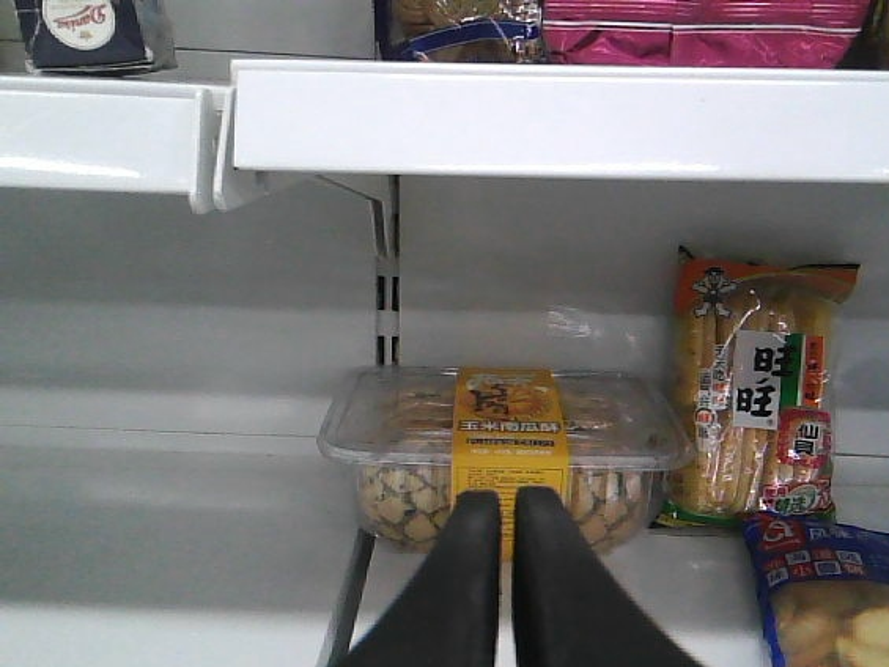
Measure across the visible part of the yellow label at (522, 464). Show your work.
True span ≈ 7.1 cm
Endpoints: (452, 464), (568, 464)
Span in pixels = 568 - 452 = 116 px
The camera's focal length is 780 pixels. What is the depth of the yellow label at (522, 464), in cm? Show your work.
Depth = focal length · true span / span in pixels = 780 · 7.1 / 116 = 47.7 cm
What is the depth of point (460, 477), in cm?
47.9
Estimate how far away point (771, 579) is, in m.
0.469
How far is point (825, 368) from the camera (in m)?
0.561
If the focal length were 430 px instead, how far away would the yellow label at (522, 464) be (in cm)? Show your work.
Depth = focal length · true span / span in pixels = 430 · 7.1 / 116 = 26.3 cm
